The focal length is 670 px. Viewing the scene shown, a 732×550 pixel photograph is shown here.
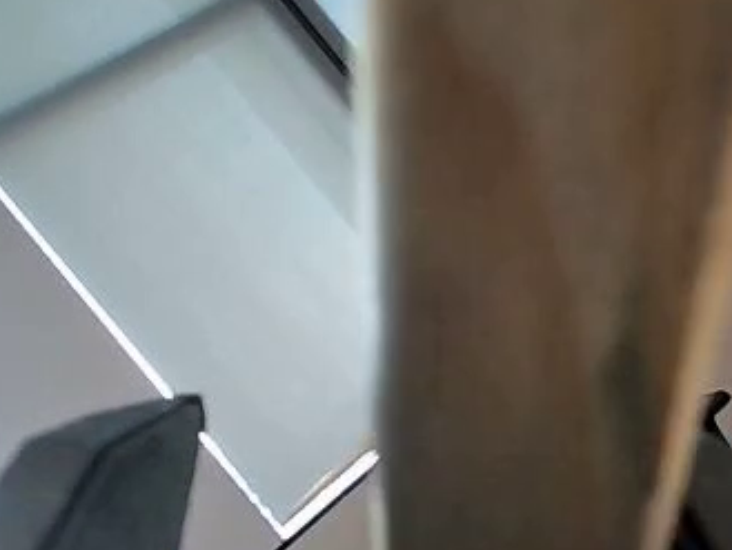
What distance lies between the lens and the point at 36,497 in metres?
0.063

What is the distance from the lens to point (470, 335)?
0.177ft

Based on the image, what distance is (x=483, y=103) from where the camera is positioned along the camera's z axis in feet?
0.163

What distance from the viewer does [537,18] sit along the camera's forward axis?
1.90 inches

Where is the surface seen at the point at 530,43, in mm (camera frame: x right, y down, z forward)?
(11, -15, 48)

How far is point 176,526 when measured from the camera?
8.4cm

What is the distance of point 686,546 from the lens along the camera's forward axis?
6.0 cm

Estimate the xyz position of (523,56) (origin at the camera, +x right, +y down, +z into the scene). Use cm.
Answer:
(1.0, -1.4, 4.9)

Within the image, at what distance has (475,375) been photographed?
5.5 centimetres

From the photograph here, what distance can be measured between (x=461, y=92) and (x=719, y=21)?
17 millimetres

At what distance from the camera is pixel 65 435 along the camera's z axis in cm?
7.2

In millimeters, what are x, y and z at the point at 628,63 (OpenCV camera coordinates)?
(17, -14, 48)

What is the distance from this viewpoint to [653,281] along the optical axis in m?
0.052
